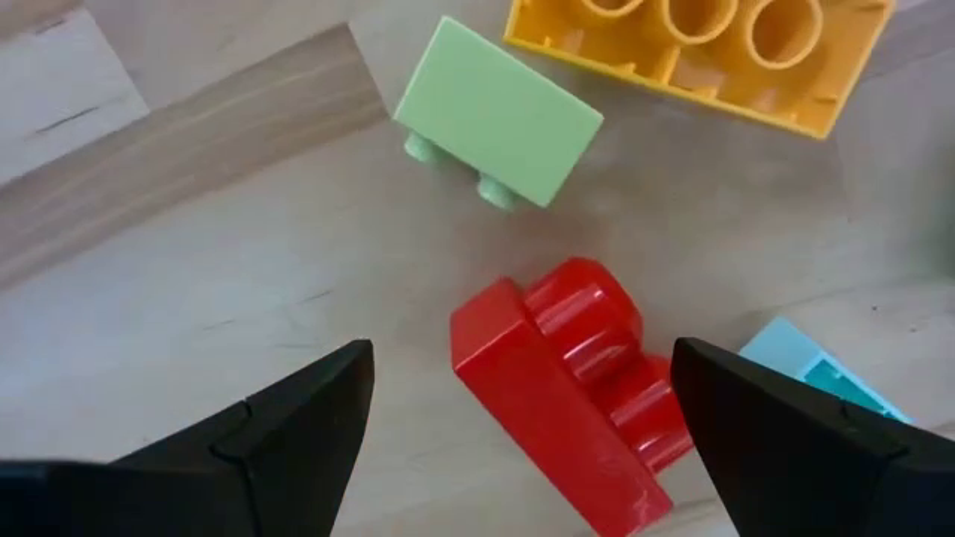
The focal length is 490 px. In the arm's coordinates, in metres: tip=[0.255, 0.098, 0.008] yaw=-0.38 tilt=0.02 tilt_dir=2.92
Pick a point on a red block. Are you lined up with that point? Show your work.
Red block: at (575, 396)
Going straight down, the gripper lands at: (526, 356)
Gap right in the image ≈ 0.009 m
Gap up in the image ≈ -0.005 m
Image right, in the arm's axes = (cos(yaw), sin(yaw)) = (cos(-0.38), sin(-0.38)) = (0.929, -0.371)
Image up, in the arm's axes = (-sin(yaw), cos(yaw)) = (0.371, 0.929)
Move = gap right × image right + gap up × image up = 0.009 × (0.929, -0.371) + (-0.005) × (0.371, 0.929) = (0.007, -0.008) m
Target = tip + move = (0.255, 0.098) + (0.007, -0.008) = (0.262, 0.090) m
Distance to move = √(0.007² + (-0.008)²) = 0.011 m
Lined up (within 0.02 m)? 0.011 < 0.02, so yes
